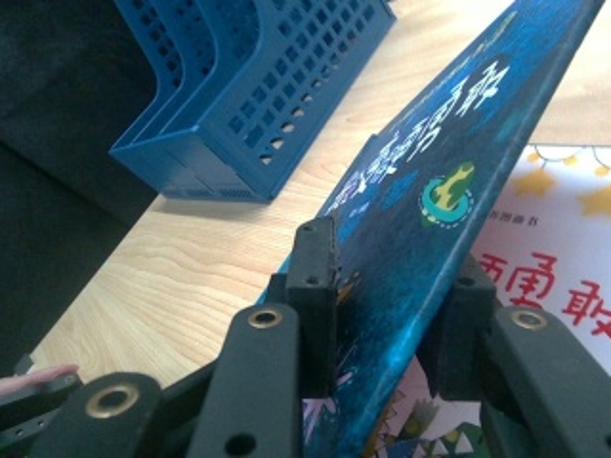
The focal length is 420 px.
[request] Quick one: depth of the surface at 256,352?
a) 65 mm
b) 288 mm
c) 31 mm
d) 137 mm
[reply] a
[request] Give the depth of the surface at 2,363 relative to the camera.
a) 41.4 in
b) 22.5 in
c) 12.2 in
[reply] a
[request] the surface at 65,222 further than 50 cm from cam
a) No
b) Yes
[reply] b
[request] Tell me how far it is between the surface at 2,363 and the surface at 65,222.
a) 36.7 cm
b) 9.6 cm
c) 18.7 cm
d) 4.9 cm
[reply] a
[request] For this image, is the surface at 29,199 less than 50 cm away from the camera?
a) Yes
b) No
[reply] b
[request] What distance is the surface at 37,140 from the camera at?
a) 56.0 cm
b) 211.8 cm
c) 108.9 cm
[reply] c
